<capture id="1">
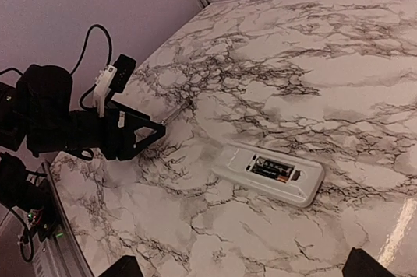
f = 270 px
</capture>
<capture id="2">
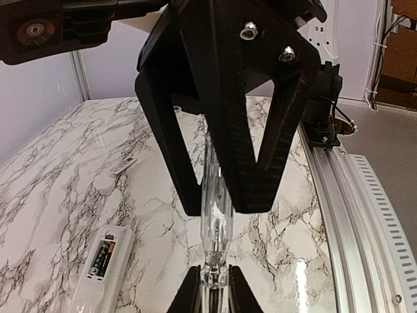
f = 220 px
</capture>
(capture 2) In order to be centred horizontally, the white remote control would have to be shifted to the right.
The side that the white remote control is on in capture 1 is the right.
